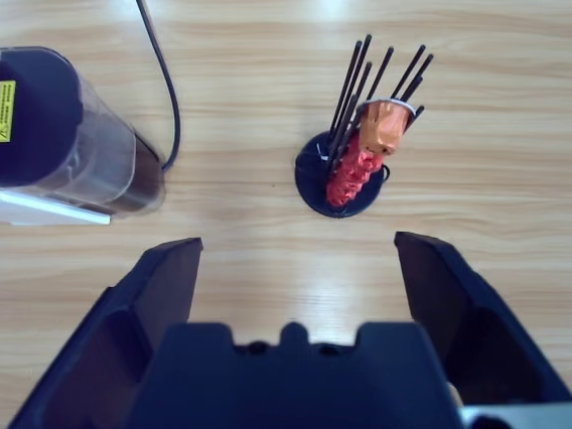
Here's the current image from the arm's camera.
Question: I'm about to grab the orange-brown capsule. How wide is it (centimeters)? Round it.
Answer: 3cm

Question: Estimate the distance between the camera and the orange-brown capsule. [centimeters] Round it.
Answer: 18cm

